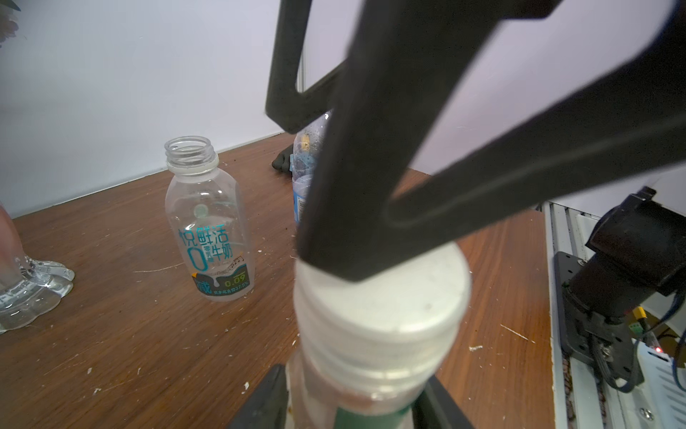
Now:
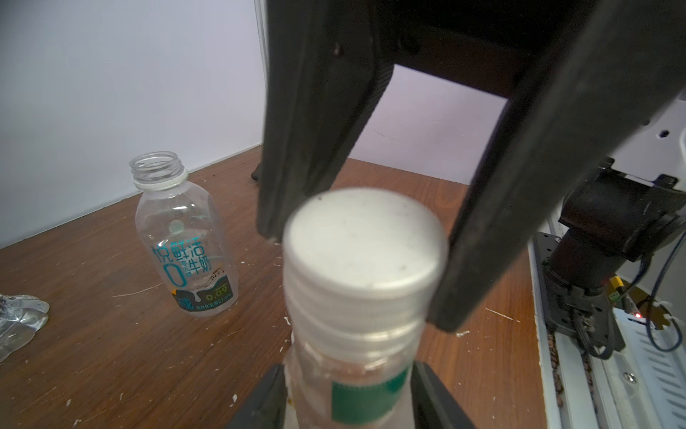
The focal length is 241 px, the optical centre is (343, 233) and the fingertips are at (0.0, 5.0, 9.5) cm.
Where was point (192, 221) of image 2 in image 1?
[219, 208]
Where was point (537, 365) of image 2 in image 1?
[550, 389]
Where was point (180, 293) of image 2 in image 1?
[200, 277]
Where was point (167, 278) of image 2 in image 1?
[189, 261]
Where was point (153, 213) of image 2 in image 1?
[183, 197]
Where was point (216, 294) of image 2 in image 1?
[234, 281]
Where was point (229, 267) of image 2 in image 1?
[248, 255]
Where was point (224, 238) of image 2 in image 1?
[245, 226]
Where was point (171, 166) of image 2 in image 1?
[204, 152]
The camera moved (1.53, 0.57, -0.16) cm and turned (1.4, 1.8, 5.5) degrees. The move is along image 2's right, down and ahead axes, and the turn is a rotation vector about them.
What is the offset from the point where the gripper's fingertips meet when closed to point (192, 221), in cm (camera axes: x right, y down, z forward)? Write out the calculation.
Same point in image 1: (219, 208)
Lens distortion: small
With the camera's turn undone = (219, 208) rotated by (-1.4, -1.8, -5.5) degrees = (208, 226)
Parallax in x = 208 - 192 = 16 px
Pixels from centre = 208 - 343 = -135 px
Depth = (focal length × move right - pixels from centre × move ahead) / parallax = (241 × 1.53 - (-135) × (-0.16)) / 16 = (368.73 - 21.6) / 16 = 347.13 / 16 = 21.7 cm
Right of the camera = (x - centre x) × depth / focal length = (192 - 343) × 21.7 / 241 = -13.6 cm
Down from the camera = (y - centre y) × depth / focal length = (221 - 233) × 21.7 / 241 = -1.1 cm
From the fingertips = (right, down, depth) - fingertips = (-13.6, -1.1, 21.7) - (0.0, 5.0, 9.5) = (-13.6, -6.1, 12.2) cm
Between the fingers? no
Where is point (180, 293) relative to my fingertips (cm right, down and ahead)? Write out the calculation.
Same point in image 1: (200, 277)
Lens distortion: small
With the camera's turn undone = (200, 277) rotated by (-1.4, -1.8, -5.5) degrees = (194, 298)
Parallax in x = 194 - 180 = 14 px
Pixels from centre = 194 - 343 = -149 px
Depth = (focal length × move right - pixels from centre × move ahead) / parallax = (241 × 1.53 - (-149) × (-0.16)) / 14 = (368.73 - 23.84) / 14 = 344.89 / 14 = 24.6 cm
Right of the camera ≈ -16.7 cm
Down from the camera ≈ 5.7 cm
From the fingertips = (right, down, depth) - fingertips = (-16.7, 5.7, 24.6) - (0.0, 5.0, 9.5) = (-16.7, 0.7, 15.1) cm
Between the fingers? no
